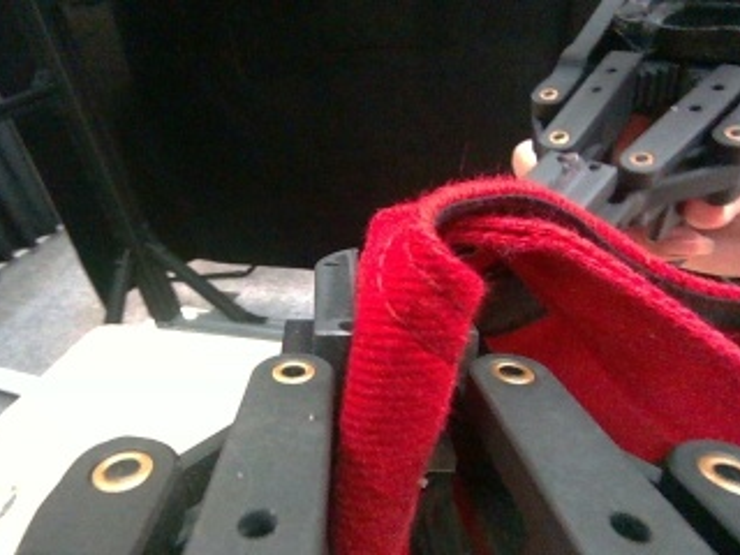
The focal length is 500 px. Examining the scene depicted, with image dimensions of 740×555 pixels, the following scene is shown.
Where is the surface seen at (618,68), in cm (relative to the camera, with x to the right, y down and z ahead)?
(7.8, -6.6, 16.5)

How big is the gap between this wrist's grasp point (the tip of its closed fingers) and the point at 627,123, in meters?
0.122

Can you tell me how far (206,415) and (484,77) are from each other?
883 mm

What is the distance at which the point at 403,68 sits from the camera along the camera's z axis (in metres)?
1.089

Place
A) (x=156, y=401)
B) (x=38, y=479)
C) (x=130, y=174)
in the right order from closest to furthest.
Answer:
(x=38, y=479), (x=156, y=401), (x=130, y=174)

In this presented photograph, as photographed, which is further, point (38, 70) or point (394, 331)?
point (38, 70)

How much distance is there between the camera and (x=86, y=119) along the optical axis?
1.256 metres

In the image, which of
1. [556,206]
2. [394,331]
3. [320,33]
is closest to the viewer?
[394,331]

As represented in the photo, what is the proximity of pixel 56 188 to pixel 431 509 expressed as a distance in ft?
5.040

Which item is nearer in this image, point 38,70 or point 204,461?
point 204,461

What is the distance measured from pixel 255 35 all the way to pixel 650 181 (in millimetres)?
1194

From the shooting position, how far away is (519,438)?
6.2cm

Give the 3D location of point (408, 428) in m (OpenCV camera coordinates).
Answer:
(0.005, 0.020, 0.066)

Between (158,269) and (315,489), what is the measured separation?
64.46 inches

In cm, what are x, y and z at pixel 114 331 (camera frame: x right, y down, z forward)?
(-32.6, 6.9, 61.4)

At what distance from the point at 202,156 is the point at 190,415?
1079 mm

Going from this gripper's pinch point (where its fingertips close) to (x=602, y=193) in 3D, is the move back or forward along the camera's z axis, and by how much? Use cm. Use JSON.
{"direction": "forward", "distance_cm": 1.9}

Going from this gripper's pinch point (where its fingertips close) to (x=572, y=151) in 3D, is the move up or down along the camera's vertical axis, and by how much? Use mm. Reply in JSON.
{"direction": "up", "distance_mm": 44}

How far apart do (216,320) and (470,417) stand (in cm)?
164.7

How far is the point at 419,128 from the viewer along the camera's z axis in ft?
3.770

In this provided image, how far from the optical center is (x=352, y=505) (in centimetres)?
6.8

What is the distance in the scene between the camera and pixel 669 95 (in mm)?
167

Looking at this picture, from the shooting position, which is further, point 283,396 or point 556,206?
point 556,206

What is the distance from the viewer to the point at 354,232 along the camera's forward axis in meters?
1.371

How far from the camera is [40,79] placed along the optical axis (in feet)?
3.911

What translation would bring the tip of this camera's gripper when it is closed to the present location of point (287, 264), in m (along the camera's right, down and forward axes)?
(-0.254, -0.047, 1.417)

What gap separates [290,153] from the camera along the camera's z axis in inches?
51.25
